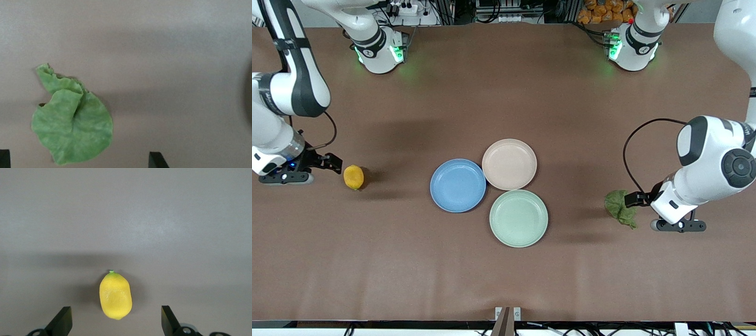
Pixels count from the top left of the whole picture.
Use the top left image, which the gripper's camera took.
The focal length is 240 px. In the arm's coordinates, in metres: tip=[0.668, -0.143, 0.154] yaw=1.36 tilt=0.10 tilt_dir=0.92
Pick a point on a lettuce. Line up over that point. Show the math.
Lettuce: pixel (71, 123)
Spot straight below the gripper: (76, 107)
Error right in the image: about -0.008 m
Error up in the image: about -0.025 m
Image right, in the arm's axes = (cos(yaw), sin(yaw)) = (cos(1.36), sin(1.36)) = (0.209, 0.978)
Image up, in the arm's axes = (-sin(yaw), cos(yaw)) = (-0.978, 0.209)
Move = error right * image right + error up * image up = -0.008 * (0.209, 0.978) + (-0.025) * (-0.978, 0.209) = (0.023, -0.013) m
Goal = tip + move = (0.668, -0.143) + (0.023, -0.013) = (0.691, -0.156) m
Distance to move = sqrt(0.023^2 + (-0.013)^2) = 0.026 m
Lined up before the move (within 0.02 m)? 0.026 >= 0.02, so no
